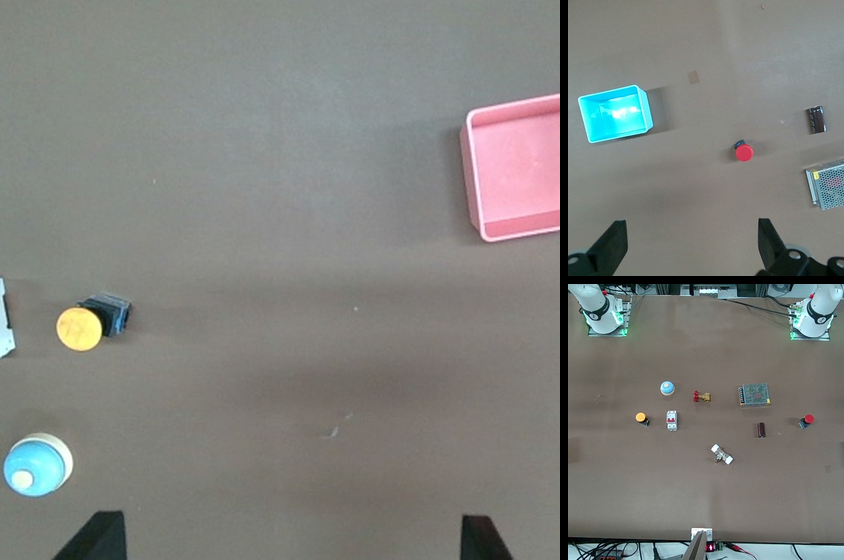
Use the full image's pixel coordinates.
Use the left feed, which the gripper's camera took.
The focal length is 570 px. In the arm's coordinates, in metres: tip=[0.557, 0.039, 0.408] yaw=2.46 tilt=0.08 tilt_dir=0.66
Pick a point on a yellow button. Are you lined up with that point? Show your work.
Yellow button: pixel (80, 329)
Going straight down, the gripper lands at: (329, 301)
Gap right in the picture ≈ -0.217 m
Gap up in the picture ≈ -0.011 m
Picture right, in the arm's axes = (cos(yaw), sin(yaw)) = (cos(2.46), sin(2.46)) = (-0.777, 0.630)
Picture up, in the arm's axes = (-sin(yaw), cos(yaw)) = (-0.630, -0.777)
Move = gap right · picture right + gap up · picture up = -0.217 · (-0.777, 0.630) + (-0.011) · (-0.630, -0.777) = (0.176, -0.128) m
Target = tip + move = (0.557, 0.039) + (0.176, -0.128) = (0.733, -0.089) m
Distance to move = √(0.176² + (-0.128)²) = 0.218 m
Lined up (within 0.02 m)? 0.218 ≥ 0.02, so no
